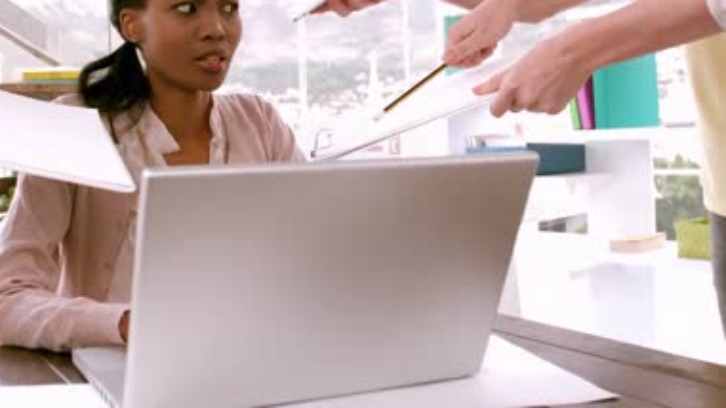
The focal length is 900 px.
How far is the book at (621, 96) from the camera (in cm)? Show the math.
Edge pixels: (626, 60), (626, 128)
Real size ≈ 16.7 cm
Size in pixels = 128 - 60 = 68 px
Distance from the camera = focal length · real size / size in pixels = 900 · 16.7 / 68 = 221.0 cm
